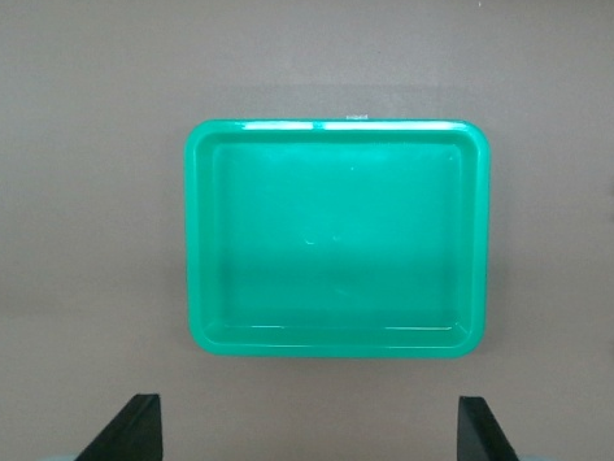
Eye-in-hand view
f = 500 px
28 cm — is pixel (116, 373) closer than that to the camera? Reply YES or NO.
NO
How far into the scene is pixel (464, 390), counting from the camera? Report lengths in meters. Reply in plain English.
In camera coordinates, pixel (464, 390) has a depth of 0.602 m.
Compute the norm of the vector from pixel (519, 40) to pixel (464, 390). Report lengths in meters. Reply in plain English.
Straight-line distance, pixel (519, 40) to pixel (464, 390): 0.411 m.
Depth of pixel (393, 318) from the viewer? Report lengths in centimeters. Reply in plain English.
Along the camera's viewing axis, pixel (393, 318) is 59.5 cm out.
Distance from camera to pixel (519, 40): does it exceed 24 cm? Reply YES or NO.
YES
